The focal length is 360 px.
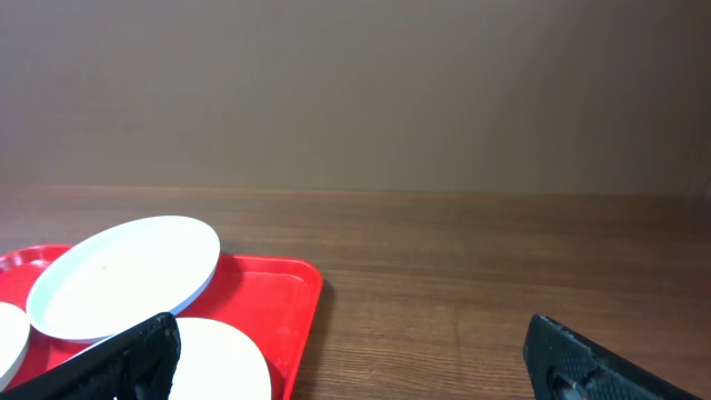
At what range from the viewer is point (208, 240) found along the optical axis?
16.46 inches

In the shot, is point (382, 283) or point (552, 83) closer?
point (382, 283)

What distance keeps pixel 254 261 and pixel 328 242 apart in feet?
0.34

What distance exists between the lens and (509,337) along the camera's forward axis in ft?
1.08

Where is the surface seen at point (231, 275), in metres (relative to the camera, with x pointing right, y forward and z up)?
(-0.139, 0.414, -0.088)

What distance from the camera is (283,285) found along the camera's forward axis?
1.303 ft

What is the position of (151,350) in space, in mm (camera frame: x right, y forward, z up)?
(-46, 81, -35)

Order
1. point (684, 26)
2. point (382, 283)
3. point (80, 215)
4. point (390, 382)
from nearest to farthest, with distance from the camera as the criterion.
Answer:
point (390, 382)
point (382, 283)
point (684, 26)
point (80, 215)

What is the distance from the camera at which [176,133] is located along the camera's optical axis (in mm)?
618

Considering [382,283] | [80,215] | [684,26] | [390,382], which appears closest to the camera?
[390,382]

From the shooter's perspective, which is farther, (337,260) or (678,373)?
(337,260)

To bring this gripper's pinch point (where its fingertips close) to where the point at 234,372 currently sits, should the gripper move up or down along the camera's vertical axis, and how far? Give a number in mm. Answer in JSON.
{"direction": "down", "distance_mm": 105}

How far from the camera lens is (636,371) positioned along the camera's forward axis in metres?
0.06

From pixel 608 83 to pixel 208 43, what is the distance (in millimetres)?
597

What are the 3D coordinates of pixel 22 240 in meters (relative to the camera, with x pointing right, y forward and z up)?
(-0.463, 0.502, -0.059)

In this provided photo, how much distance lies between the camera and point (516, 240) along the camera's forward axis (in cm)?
47.7

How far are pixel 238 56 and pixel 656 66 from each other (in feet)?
1.99

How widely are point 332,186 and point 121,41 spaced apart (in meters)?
0.40

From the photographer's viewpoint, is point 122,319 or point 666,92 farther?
point 666,92

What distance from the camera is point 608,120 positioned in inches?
21.28

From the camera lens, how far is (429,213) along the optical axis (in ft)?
1.80

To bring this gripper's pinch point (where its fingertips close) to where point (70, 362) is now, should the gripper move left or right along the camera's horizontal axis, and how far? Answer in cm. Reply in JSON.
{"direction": "left", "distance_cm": 5.2}

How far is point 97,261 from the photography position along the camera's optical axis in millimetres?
414

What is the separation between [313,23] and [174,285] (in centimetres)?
39.6

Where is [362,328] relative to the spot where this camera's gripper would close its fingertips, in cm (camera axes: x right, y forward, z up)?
(1.0, 24.9, -8.9)

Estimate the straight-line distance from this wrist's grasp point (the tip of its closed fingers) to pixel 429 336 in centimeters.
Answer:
26.6

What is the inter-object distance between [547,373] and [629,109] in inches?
23.75
